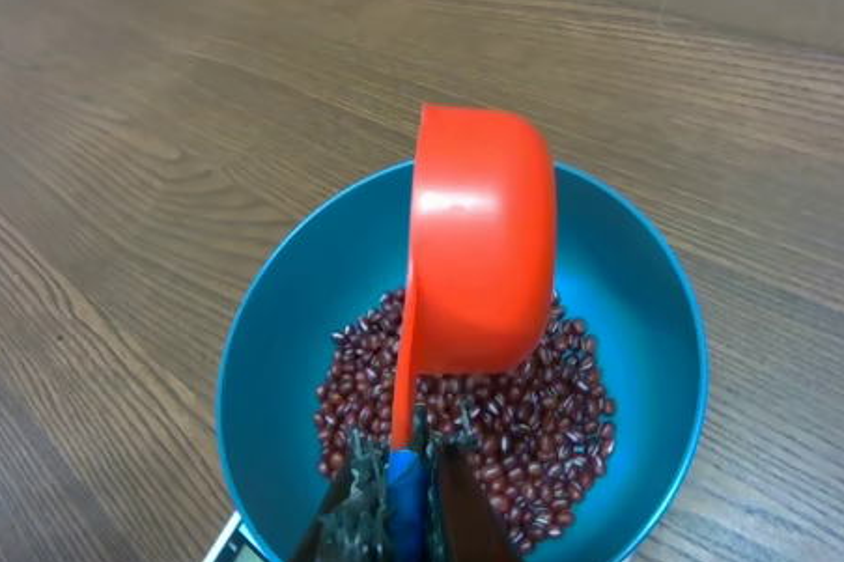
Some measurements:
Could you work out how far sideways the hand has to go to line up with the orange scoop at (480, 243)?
Right 11 mm
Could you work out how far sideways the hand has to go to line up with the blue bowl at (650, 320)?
Right 82 mm
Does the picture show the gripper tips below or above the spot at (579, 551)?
Above
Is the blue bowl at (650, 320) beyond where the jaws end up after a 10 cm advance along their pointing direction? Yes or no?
Yes
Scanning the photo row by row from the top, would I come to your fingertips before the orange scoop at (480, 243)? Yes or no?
No
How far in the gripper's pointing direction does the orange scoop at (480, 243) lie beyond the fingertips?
31 mm
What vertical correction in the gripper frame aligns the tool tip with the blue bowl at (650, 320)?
Down 44 mm
